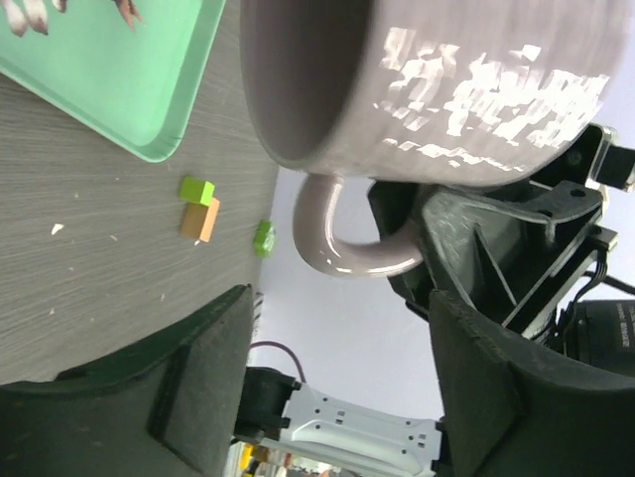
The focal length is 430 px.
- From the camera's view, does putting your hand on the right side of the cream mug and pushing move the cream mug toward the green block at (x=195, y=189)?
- yes
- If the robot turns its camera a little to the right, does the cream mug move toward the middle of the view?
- yes
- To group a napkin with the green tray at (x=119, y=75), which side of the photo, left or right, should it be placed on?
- left
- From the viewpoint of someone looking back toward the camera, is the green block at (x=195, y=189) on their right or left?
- right
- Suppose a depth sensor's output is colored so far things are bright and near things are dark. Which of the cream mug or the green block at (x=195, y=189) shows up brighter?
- the green block
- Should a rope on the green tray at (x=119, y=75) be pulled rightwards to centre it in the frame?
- yes
